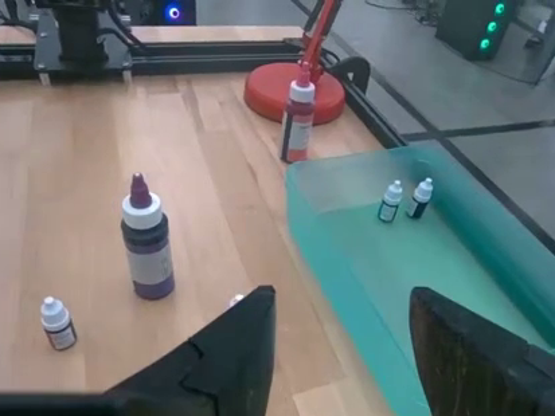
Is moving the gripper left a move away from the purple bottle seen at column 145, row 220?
No
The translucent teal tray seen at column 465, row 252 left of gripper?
No
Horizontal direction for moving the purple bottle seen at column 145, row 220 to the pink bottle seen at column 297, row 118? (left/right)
Right
